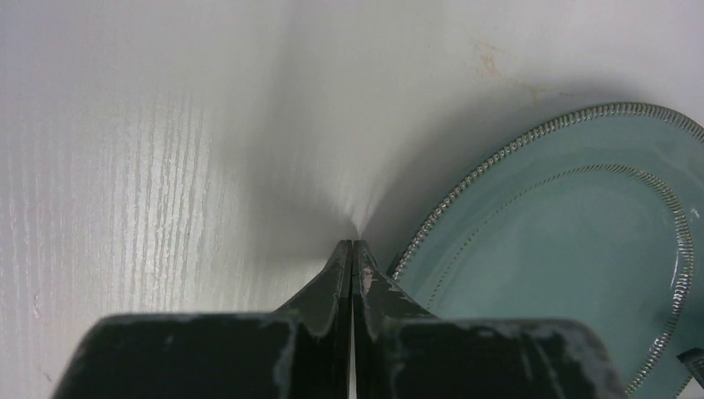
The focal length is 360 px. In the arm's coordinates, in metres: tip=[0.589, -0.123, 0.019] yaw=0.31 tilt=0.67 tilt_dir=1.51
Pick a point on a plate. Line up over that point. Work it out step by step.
Plate: pixel (560, 237)
Spot straight below the gripper: (351, 243)
Offset right in the image ≈ 0.104 m
Offset up in the image ≈ -0.006 m
Image right, in the arm's axes = (cos(yaw), sin(yaw)) = (cos(0.31), sin(0.31)) = (0.952, 0.305)
Image up, in the arm's axes = (-sin(yaw), cos(yaw)) = (-0.305, 0.952)
Move = offset right × image right + offset up × image up = 0.104 × (0.952, 0.305) + (-0.006) × (-0.305, 0.952) = (0.101, 0.026) m
Goal = tip + move = (0.589, -0.123) + (0.101, 0.026) = (0.690, -0.097) m
Length of the move = √(0.101² + 0.026²) = 0.104 m
Lined up before moving (within 0.02 m)? 0.104 ≥ 0.02, so no
